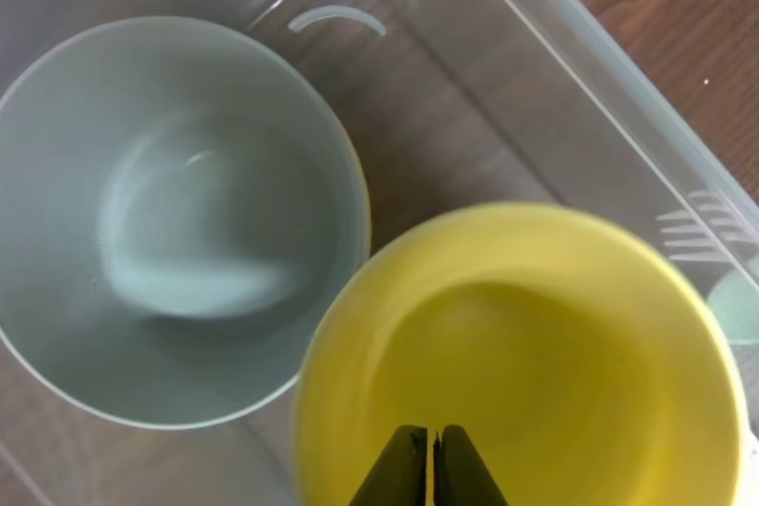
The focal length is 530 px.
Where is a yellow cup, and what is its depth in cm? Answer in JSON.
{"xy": [516, 329], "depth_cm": 14.1}
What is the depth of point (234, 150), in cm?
20.2
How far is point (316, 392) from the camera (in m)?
0.11
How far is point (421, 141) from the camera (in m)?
0.21
